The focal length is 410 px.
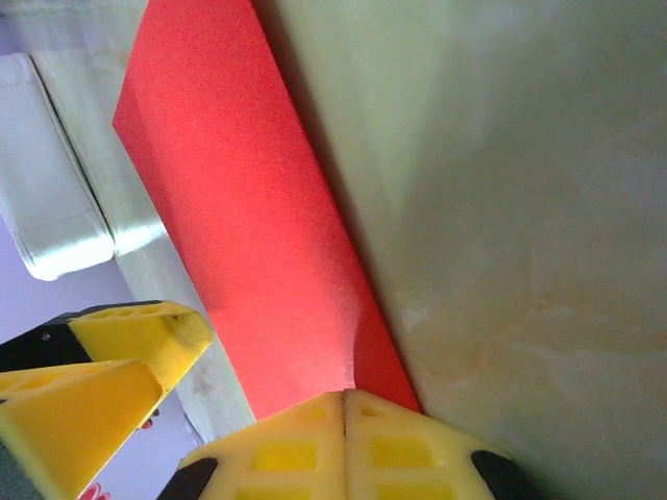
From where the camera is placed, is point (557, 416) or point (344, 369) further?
point (344, 369)

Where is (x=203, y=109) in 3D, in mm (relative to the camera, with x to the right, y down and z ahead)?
(-32, -34, 97)

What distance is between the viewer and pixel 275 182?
3.34 inches

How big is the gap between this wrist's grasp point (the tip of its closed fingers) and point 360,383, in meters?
0.008

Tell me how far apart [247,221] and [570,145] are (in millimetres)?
79

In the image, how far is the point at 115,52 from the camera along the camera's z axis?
0.528 ft

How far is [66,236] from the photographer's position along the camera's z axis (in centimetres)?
46.9

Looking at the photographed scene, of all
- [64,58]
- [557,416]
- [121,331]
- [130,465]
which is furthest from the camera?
[130,465]

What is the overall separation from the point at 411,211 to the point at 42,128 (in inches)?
21.63

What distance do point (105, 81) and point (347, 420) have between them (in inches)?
7.88

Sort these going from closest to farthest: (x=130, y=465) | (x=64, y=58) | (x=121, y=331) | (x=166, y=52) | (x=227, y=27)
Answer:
(x=227, y=27) → (x=166, y=52) → (x=121, y=331) → (x=64, y=58) → (x=130, y=465)

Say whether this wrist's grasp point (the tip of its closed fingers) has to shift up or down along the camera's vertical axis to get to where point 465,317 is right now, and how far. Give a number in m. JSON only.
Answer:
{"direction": "up", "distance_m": 0.027}

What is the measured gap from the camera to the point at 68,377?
11.8cm

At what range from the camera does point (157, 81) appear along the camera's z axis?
11.3 cm

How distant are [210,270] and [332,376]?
2.60 inches

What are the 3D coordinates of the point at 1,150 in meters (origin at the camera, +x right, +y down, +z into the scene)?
(-0.369, -0.111, 0.443)

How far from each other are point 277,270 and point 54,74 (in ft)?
1.226

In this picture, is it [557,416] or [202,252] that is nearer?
[557,416]

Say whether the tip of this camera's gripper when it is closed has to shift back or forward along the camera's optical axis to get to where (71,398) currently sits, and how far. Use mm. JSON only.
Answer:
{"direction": "forward", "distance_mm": 20}

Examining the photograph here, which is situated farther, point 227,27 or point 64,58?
point 64,58

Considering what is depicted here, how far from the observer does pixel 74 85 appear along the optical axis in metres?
0.283

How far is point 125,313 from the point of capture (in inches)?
7.39

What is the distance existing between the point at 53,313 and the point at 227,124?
0.705m

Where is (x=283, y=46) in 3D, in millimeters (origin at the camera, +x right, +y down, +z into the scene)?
(-9, -35, 70)

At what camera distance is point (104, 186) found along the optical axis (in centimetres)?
36.9

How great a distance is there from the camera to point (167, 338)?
0.176 metres

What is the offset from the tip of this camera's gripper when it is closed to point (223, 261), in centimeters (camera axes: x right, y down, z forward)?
(-3.8, -3.3, 3.6)
